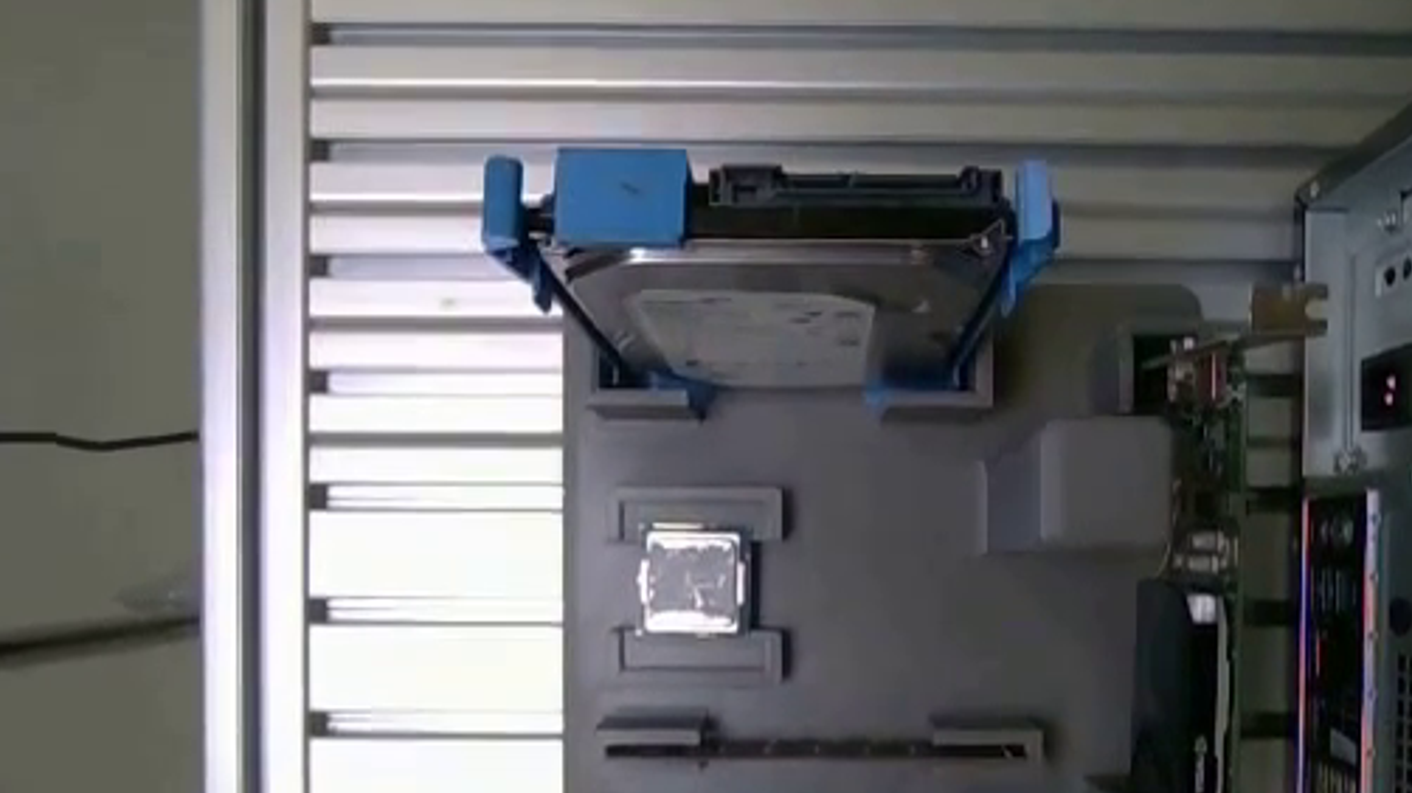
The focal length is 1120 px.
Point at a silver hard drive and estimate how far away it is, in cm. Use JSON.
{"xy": [769, 313], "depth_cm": 27.4}
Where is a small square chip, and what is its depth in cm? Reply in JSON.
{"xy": [687, 586], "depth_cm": 36.4}
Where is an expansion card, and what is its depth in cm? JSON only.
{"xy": [1179, 726], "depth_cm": 31.1}
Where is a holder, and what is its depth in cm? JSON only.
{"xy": [850, 642], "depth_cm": 37.7}
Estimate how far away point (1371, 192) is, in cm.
35.0
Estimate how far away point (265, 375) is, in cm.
38.1
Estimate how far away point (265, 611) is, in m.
0.38
